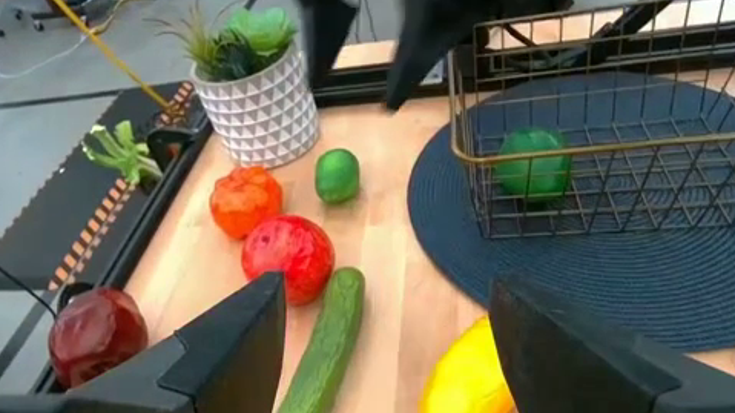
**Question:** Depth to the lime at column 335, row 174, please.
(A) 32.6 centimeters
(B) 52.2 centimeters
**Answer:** (B)

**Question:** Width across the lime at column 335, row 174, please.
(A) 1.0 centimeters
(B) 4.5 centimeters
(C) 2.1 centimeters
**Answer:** (B)

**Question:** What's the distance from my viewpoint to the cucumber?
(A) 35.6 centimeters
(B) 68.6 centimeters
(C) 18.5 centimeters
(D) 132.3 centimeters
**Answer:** (A)

